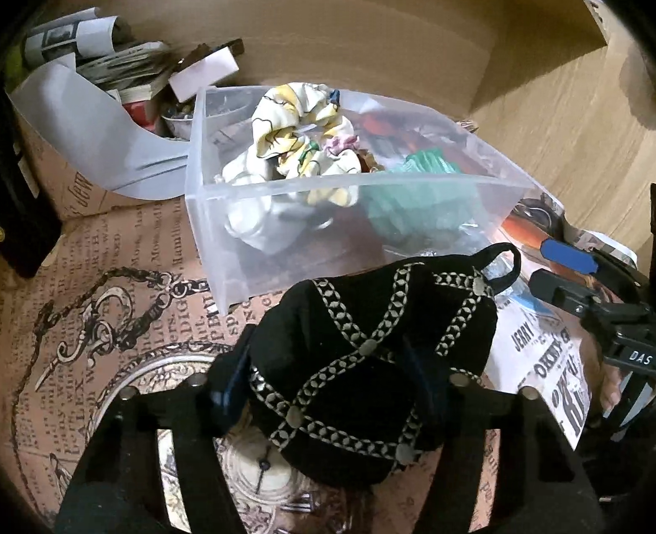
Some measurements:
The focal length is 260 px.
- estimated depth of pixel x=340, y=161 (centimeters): 14.1
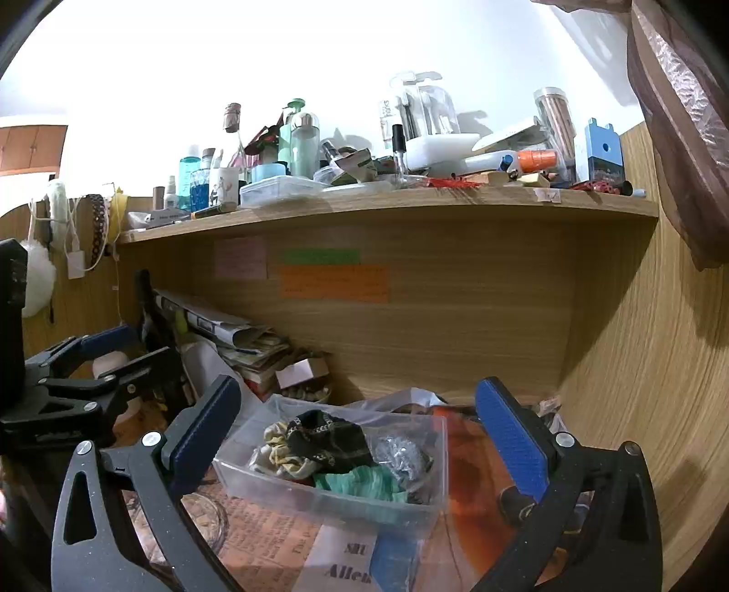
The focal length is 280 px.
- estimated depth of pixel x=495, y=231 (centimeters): 37.8
